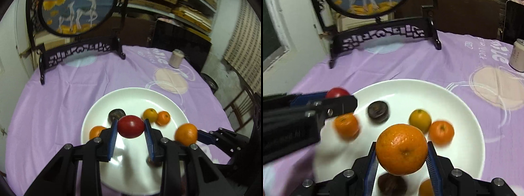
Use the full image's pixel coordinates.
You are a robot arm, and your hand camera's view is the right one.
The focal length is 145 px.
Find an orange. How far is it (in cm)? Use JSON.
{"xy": [401, 149], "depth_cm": 9.8}
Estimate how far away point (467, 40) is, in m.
0.466
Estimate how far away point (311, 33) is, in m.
1.010
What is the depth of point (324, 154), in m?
0.198
